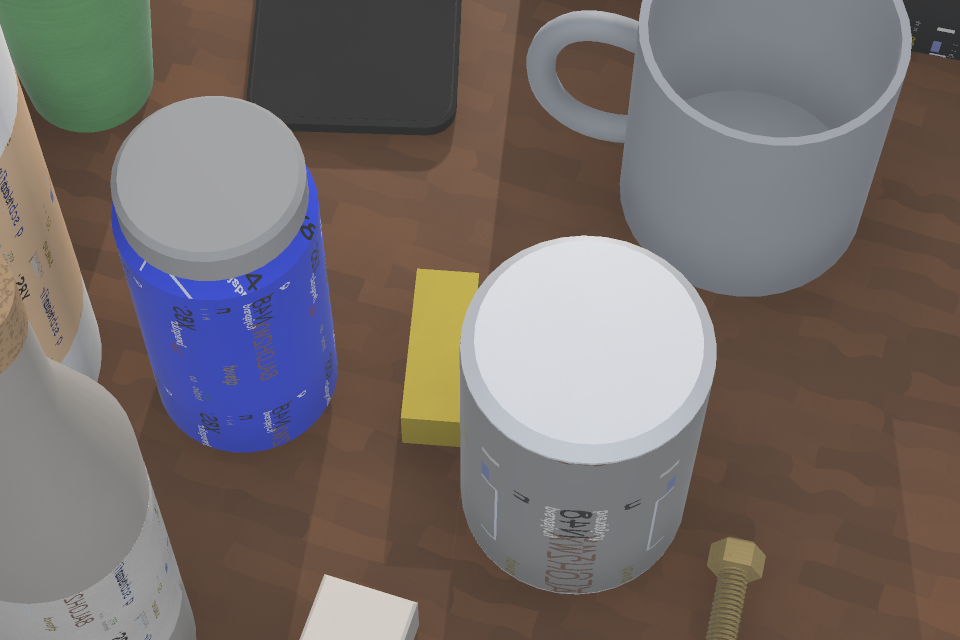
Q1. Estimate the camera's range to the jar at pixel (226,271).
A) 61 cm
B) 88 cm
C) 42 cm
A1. A) 61 cm

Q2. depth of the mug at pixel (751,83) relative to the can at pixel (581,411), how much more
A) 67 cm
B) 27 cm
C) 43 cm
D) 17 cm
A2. D) 17 cm

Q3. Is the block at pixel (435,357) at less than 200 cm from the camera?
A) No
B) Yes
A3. B) Yes

